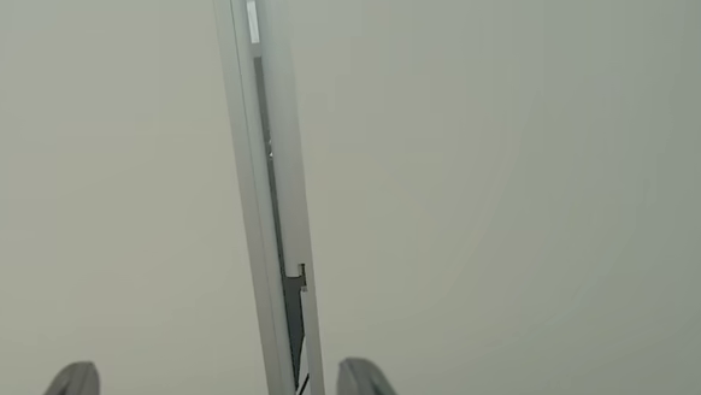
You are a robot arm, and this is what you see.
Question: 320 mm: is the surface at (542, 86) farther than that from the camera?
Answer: yep

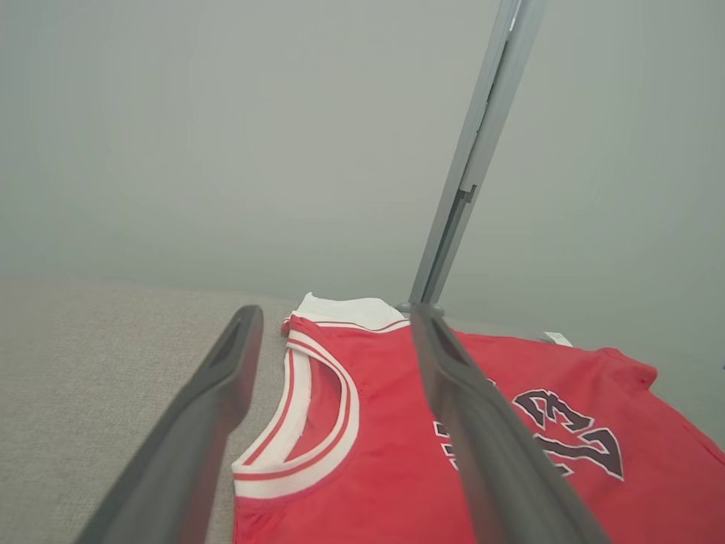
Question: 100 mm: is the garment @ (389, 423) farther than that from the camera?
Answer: yep

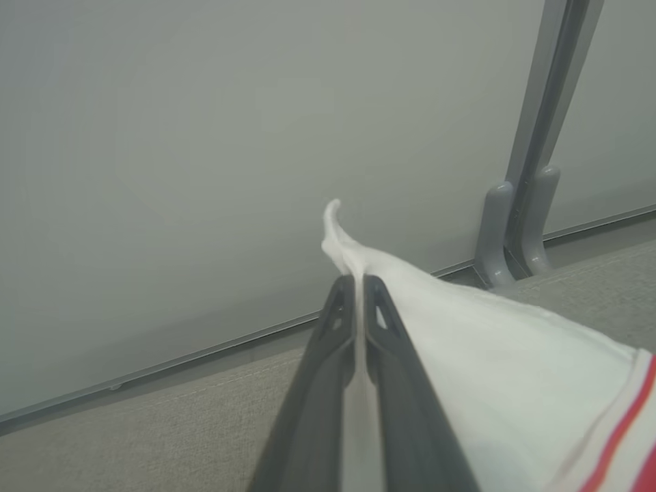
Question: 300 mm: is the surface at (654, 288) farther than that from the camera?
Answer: nope

